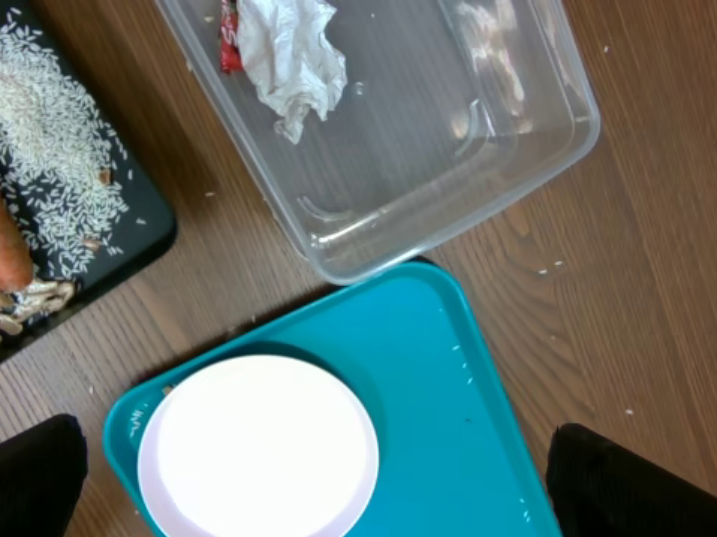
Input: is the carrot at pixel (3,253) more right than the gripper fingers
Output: no
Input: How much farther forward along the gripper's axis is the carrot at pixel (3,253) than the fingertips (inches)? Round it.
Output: 8 inches
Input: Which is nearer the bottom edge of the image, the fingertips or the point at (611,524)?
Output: the point at (611,524)
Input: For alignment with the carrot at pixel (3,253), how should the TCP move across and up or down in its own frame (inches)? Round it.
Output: left 8 inches; down 2 inches
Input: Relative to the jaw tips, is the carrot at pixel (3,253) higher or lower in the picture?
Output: higher
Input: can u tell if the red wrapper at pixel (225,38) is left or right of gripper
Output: left
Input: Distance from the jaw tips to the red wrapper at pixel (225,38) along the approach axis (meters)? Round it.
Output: 0.27 meters
